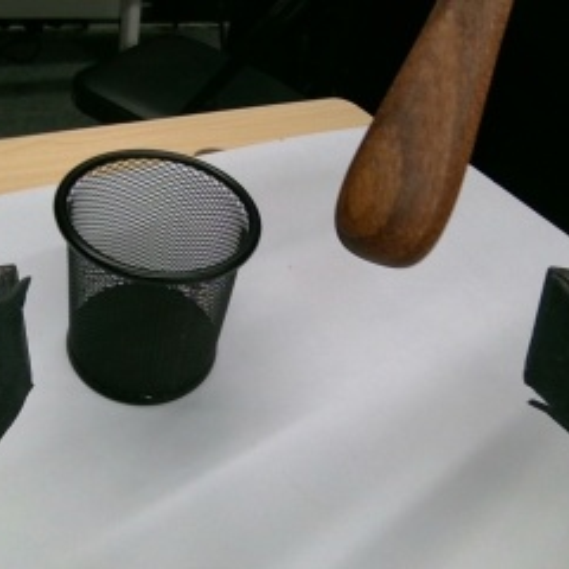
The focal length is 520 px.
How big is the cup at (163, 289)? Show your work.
Real size ≈ 12.6 cm
Endpoints: (152, 153), (173, 399)
Apparent size = √((173 - 152)² + (399 - 153)²) = 247 px
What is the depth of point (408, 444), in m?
0.287
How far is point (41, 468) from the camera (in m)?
0.234
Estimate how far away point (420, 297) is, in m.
0.378
